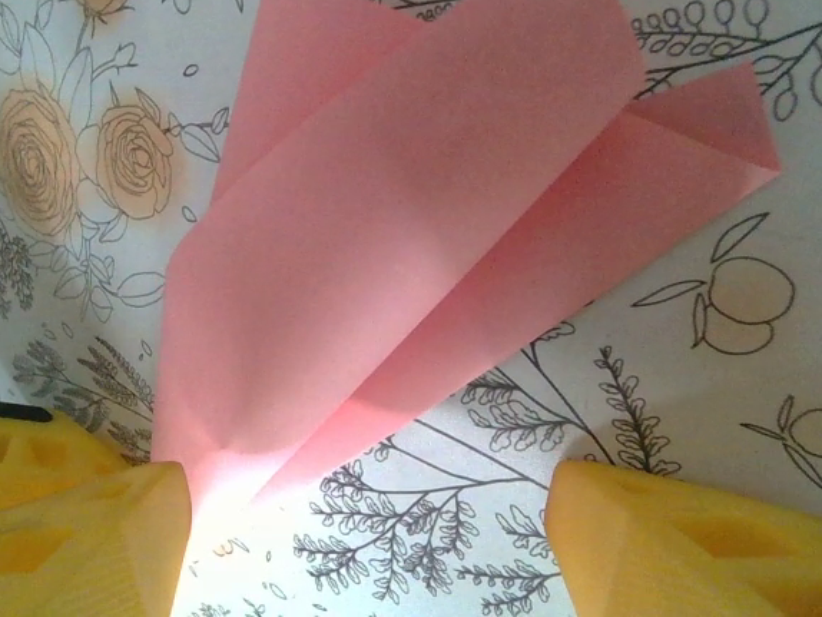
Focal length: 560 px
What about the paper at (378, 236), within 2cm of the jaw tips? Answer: no
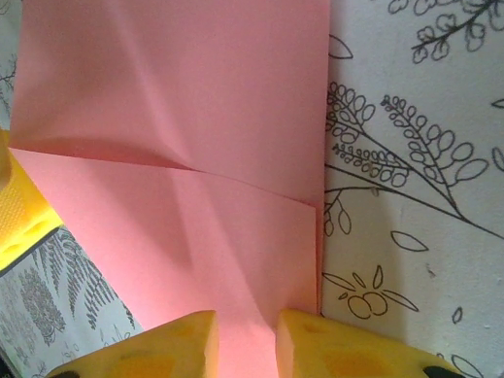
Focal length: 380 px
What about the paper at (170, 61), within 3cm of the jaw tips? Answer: no
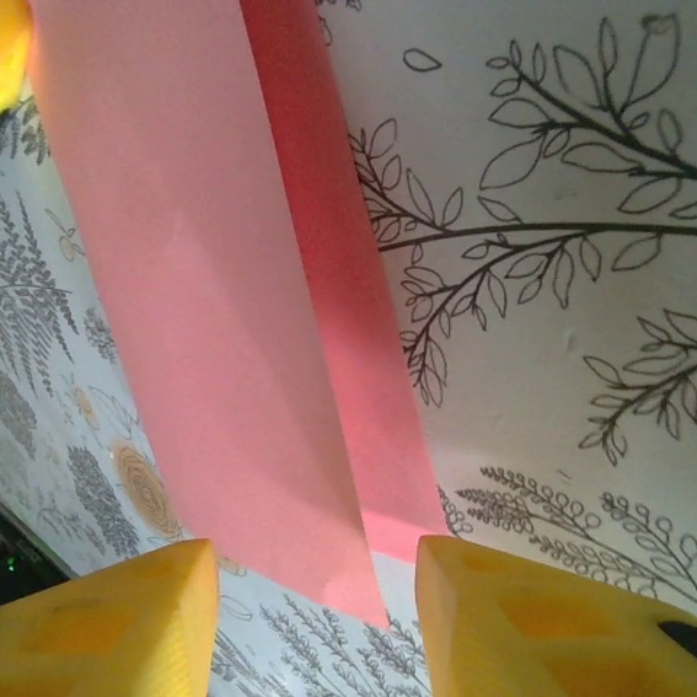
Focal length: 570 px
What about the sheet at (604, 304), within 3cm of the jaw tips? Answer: no
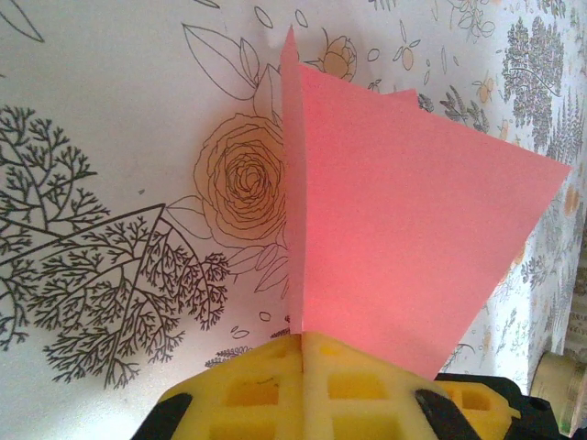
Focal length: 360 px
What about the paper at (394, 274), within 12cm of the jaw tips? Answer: yes
